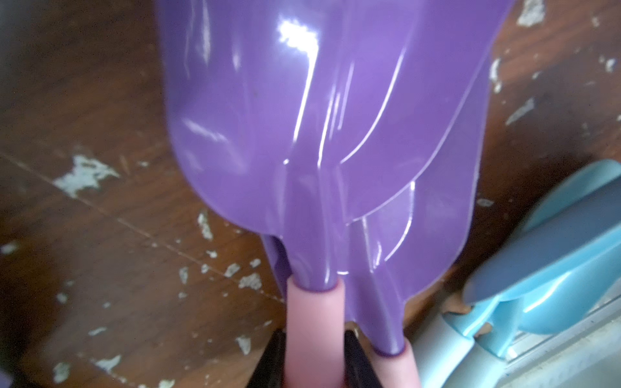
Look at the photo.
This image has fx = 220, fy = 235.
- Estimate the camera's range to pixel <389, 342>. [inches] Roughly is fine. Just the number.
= 3
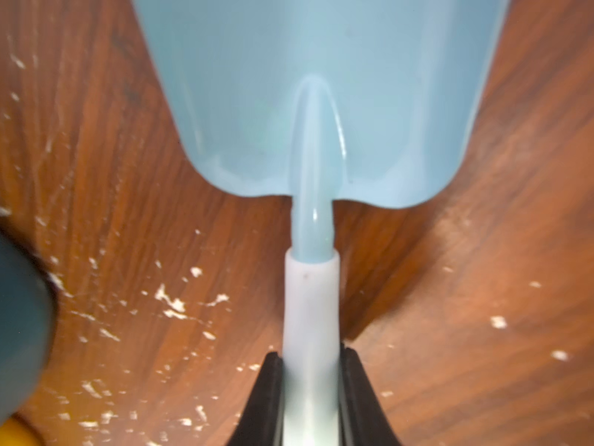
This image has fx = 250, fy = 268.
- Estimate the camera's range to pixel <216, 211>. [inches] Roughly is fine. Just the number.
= 4
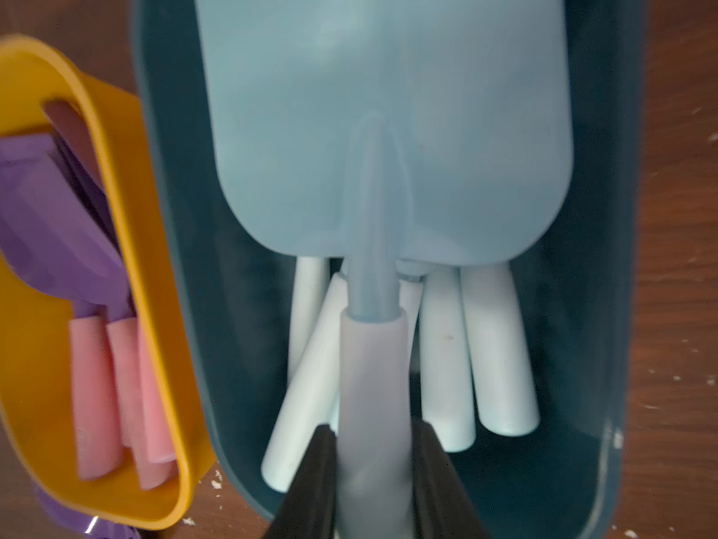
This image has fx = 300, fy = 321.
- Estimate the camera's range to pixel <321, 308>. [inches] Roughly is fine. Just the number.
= 6
